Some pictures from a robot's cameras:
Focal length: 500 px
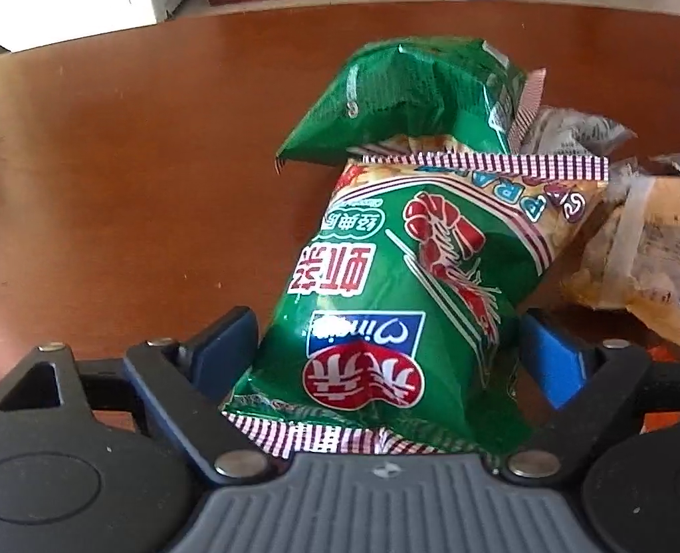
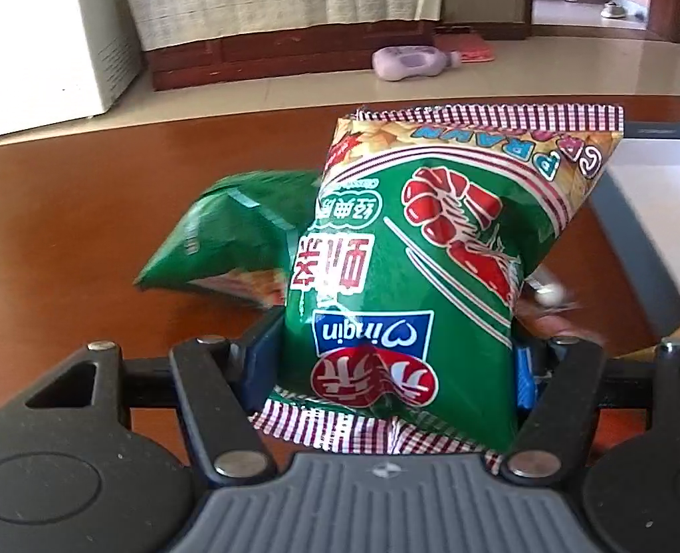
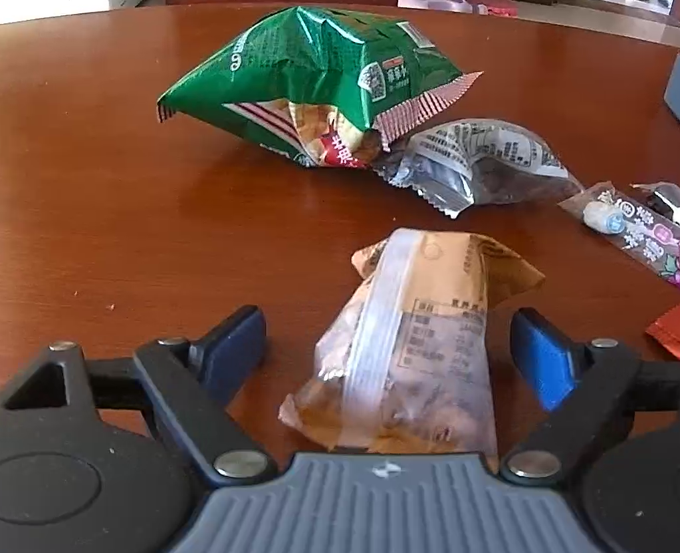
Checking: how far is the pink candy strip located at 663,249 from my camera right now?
~193 millimetres.
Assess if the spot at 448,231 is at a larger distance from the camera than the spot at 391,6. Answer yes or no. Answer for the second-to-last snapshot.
No.
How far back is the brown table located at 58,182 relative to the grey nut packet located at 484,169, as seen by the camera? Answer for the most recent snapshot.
~38 millimetres.
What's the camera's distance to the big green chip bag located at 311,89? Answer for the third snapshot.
~201 millimetres.
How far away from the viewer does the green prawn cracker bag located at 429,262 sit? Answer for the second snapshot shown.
~117 millimetres.
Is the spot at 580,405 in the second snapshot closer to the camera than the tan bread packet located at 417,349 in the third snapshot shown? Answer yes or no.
Yes.
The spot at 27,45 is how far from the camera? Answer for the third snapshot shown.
~377 millimetres.
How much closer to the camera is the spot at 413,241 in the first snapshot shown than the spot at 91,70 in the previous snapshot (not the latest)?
1412 millimetres.
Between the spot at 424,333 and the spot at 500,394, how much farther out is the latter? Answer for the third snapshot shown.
~39 millimetres.
